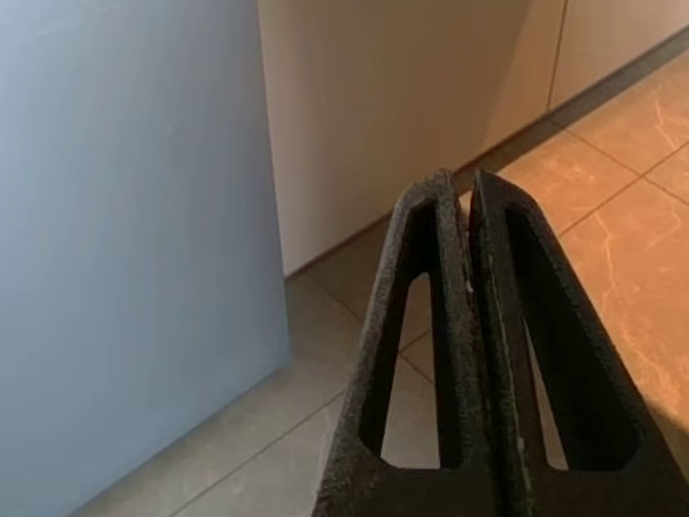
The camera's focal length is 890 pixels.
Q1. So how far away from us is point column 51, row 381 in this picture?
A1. Roughly 98.2 cm from the viewpoint.

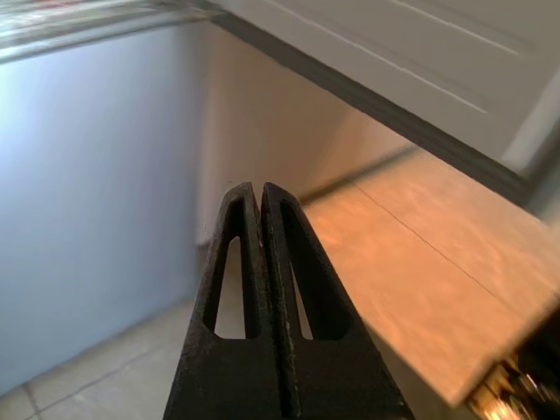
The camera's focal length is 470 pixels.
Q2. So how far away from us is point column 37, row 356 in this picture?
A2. Roughly 96.6 cm from the viewpoint.

